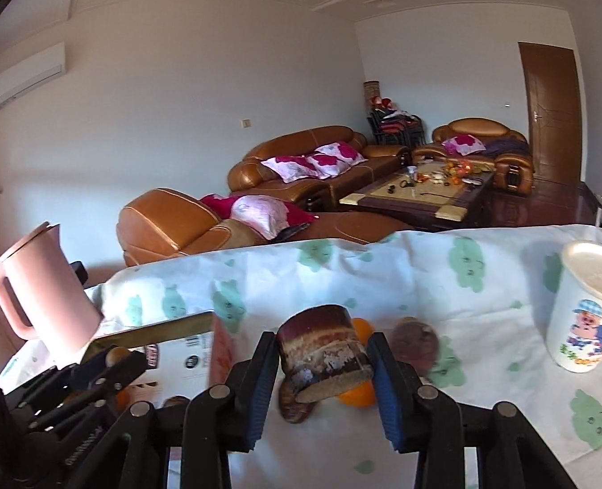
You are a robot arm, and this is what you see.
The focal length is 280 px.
**Measure the straight-line distance from the banded purple cane chunk near column 325, row 354 to the spot at pixel column 258, row 88. In meters, please. No need to be exact.**
3.2

**What's the range from the camera to the spot at pixel column 192, row 164? In meters, please. No need to be exact.**
2.4

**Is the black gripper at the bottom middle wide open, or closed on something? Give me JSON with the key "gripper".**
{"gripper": "closed on something"}

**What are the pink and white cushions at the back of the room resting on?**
They are resting on the brown leather sofas and armchair.

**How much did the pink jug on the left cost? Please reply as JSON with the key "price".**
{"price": "can't tell from the photo"}

**distance from camera to the banded purple cane chunk near column 325, row 354? In meters, please. No need to be exact.**
0.1

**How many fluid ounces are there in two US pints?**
32 fluid ounces

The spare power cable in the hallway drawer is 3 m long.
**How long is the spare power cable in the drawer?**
3 m

